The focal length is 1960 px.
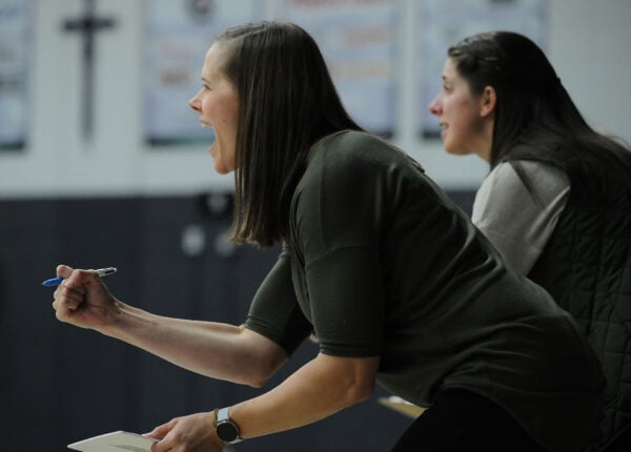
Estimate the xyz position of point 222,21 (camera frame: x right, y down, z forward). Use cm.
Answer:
(-45, -99, 943)

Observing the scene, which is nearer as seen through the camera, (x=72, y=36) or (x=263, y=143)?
(x=263, y=143)

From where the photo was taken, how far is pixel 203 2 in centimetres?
953

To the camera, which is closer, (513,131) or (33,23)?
(513,131)

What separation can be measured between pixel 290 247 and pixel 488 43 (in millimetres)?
1502

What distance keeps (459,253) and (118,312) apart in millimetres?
852

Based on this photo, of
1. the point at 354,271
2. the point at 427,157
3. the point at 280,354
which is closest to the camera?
the point at 354,271

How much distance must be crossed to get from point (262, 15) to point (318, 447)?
6.78ft

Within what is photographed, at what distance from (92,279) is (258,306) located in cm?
39

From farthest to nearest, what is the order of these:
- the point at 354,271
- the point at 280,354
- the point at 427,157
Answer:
the point at 427,157
the point at 280,354
the point at 354,271

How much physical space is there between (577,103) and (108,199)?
275 centimetres

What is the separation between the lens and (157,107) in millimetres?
9625

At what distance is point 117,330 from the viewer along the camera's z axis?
342cm

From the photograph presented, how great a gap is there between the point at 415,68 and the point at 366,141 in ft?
19.6

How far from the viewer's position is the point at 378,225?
106 inches

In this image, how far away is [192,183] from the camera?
9.42m

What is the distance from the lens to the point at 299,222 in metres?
2.75

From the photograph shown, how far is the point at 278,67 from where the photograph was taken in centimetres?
295

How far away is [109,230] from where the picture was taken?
31.7 feet

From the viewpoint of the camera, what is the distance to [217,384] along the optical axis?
9109 mm

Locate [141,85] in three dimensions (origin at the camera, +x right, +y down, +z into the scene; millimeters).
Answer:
(-863, -696, 9703)

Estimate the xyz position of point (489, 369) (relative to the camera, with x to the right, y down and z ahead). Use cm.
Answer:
(24, 20, 270)

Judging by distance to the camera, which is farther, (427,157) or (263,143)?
(427,157)
